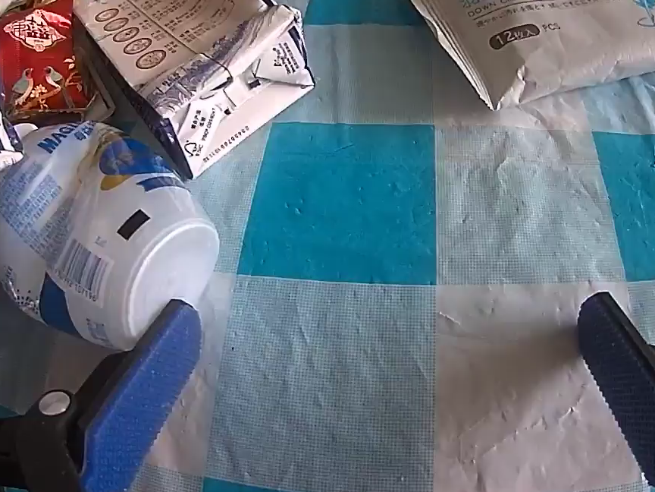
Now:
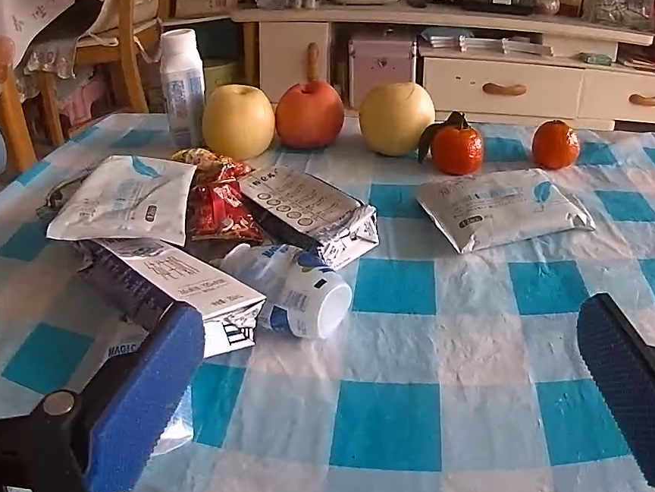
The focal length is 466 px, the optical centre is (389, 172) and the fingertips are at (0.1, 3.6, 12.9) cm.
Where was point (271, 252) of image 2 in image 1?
[58, 139]
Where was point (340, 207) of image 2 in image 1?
[229, 17]
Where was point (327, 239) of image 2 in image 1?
[177, 98]
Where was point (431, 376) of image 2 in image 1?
[416, 450]
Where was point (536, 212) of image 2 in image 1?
[642, 25]
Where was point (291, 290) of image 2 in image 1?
[74, 239]
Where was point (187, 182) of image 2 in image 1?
out of view
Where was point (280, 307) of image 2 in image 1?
[55, 279]
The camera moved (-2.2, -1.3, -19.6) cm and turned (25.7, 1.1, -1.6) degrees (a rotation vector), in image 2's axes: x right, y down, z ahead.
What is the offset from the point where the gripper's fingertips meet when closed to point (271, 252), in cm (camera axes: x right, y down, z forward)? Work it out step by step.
Match in image 1: (58, 139)
Lens distortion: too large to triangulate
Depth ≈ 30.0 cm
Right of the camera ≈ -7.8 cm
Down from the camera ≈ 5.3 cm
Offset = (right, down, depth) - fingertips = (-7.8, 5.3, 30.0) - (0.1, 3.6, 12.9) = (-7.9, 1.7, 17.1) cm
Between the fingers? no
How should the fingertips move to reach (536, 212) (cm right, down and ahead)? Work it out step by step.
Match in image 1: (642, 25)
Lens distortion: too large to triangulate
Depth ≈ 36.8 cm
Right of the camera ≈ 12.1 cm
Down from the camera ≈ 3.3 cm
Offset = (right, down, depth) - fingertips = (12.1, 3.3, 36.8) - (0.1, 3.6, 12.9) = (12.0, -0.3, 23.9) cm
Between the fingers? no
